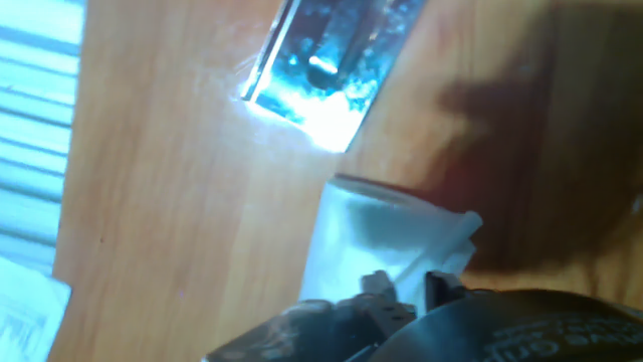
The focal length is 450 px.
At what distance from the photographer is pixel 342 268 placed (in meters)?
0.402

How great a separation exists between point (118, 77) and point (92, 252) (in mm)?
165

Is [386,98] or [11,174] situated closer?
[386,98]

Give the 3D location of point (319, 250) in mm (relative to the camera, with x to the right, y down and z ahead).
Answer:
(-7, 60, 411)

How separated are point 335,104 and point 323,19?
0.229 ft

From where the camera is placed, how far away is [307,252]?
1.384 ft

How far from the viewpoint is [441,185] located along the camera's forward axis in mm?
406

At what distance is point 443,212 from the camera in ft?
1.315

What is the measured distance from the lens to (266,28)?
388 millimetres

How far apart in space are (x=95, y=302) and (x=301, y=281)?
0.655ft

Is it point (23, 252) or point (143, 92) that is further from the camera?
point (23, 252)

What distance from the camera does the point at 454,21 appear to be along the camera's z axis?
0.382 m

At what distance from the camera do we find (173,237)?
424 mm

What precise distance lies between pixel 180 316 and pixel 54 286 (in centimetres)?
12.3

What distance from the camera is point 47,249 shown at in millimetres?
432

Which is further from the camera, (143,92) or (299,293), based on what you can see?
(299,293)

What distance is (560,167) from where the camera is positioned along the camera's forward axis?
40.0cm

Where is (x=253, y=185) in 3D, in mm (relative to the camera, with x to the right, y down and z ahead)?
(-68, 1, 413)

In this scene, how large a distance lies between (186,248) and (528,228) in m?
0.314

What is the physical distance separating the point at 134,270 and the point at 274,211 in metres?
0.147

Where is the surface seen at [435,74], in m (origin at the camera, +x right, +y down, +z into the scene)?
(0.092, -0.093, 0.390)
